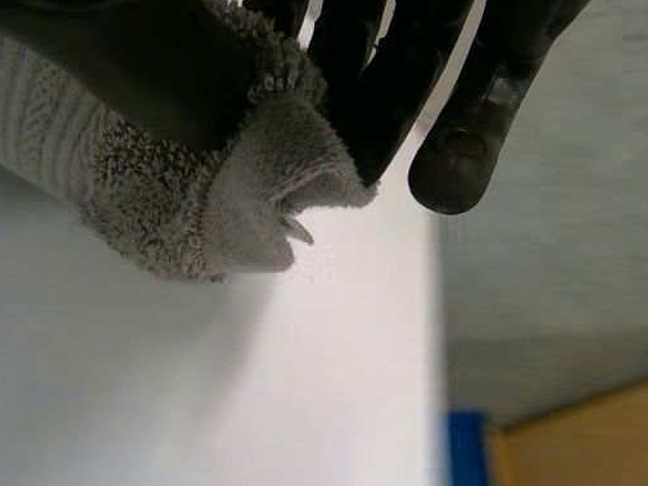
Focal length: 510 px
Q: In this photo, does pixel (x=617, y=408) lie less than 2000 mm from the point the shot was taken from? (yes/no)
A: Yes
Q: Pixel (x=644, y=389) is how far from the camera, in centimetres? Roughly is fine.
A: 86
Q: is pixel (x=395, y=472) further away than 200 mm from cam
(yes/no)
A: Yes
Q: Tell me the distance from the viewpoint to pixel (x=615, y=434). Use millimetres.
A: 846
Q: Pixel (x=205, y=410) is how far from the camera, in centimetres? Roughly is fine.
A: 21
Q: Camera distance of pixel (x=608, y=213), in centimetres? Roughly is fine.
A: 71
